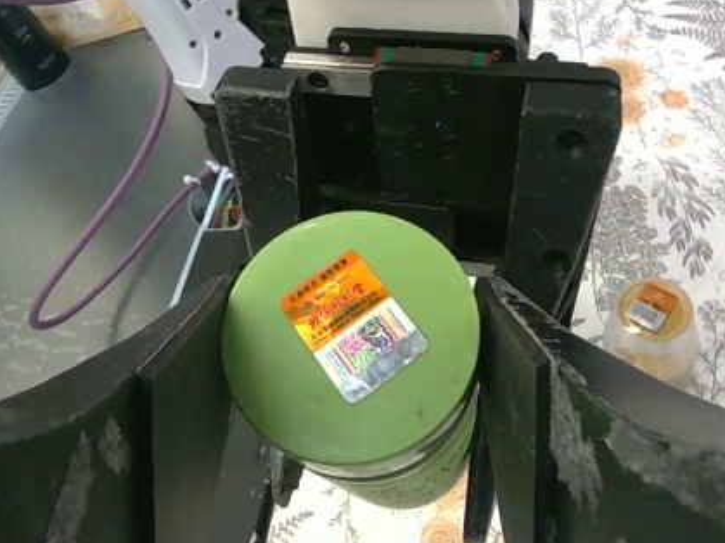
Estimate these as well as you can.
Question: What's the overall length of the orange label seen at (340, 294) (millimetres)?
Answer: approx. 18 millimeters

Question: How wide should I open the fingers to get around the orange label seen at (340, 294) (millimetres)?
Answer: approx. 12 millimeters

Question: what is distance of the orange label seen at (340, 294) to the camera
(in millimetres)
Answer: approx. 130 millimeters

